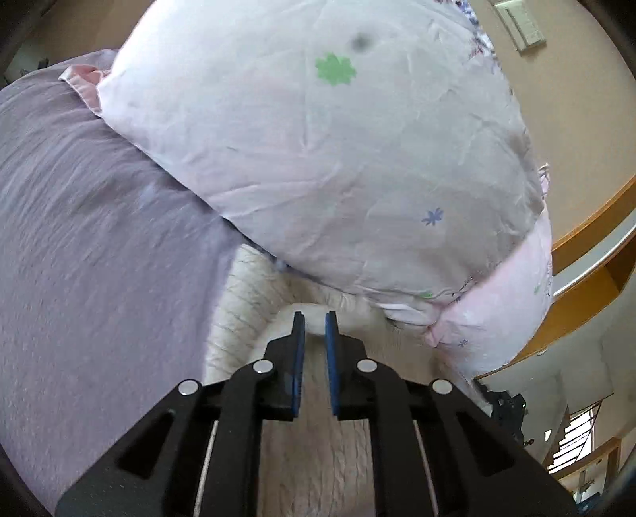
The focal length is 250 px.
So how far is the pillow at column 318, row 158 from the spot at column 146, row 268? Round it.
Approx. 13cm.
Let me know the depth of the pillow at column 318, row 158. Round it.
Approx. 15cm.
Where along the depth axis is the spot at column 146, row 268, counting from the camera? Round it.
Approx. 12cm.
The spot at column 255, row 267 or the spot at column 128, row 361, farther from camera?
The spot at column 255, row 267.
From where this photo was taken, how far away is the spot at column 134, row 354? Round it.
Approx. 9cm.
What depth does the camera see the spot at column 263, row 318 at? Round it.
Approx. 17cm.
